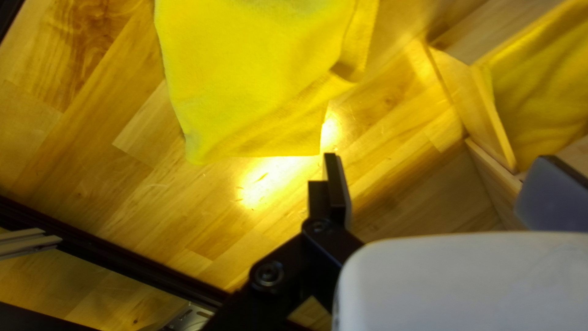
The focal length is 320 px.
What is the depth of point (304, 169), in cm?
36.7
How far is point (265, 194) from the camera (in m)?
0.38
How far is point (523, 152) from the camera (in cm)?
34.6
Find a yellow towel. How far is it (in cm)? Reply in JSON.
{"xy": [264, 56], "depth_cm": 23.4}
